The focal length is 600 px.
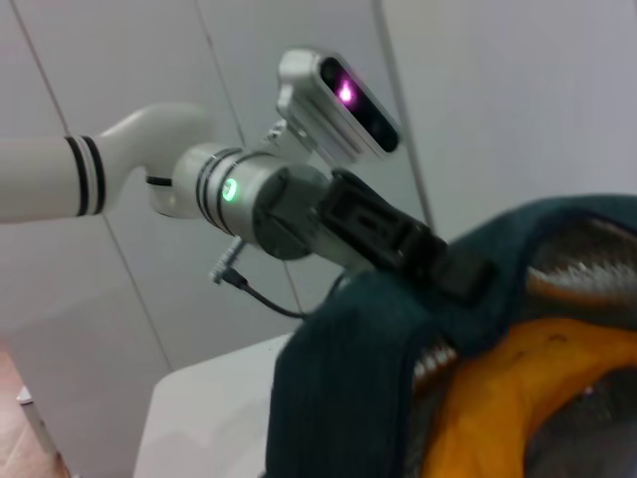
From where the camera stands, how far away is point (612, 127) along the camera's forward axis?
64.2 centimetres

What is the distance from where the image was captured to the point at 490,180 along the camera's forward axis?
38.77 inches

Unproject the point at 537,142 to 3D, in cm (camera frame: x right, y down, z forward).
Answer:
(28.0, -12.9, 80.0)

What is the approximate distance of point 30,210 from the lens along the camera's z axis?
45.3cm

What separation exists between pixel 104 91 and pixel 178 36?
0.693ft

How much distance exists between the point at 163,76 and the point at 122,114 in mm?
130

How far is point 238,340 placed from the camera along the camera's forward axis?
155.2 centimetres

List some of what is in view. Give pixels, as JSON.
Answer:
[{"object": "banana", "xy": [508, 389]}, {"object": "bag", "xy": [348, 378]}]

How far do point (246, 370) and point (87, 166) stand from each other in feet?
1.092

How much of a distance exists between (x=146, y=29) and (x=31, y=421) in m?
1.329

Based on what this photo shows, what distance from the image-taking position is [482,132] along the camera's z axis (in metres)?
0.954

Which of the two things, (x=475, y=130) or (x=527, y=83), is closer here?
(x=527, y=83)

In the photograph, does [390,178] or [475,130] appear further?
[390,178]

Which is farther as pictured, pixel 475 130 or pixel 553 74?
pixel 475 130

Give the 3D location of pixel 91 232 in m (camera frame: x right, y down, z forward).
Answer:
(-0.563, -0.020, 1.460)

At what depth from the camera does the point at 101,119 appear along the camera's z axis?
138.4 centimetres

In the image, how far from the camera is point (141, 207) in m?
1.445

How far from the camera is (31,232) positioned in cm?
145.5
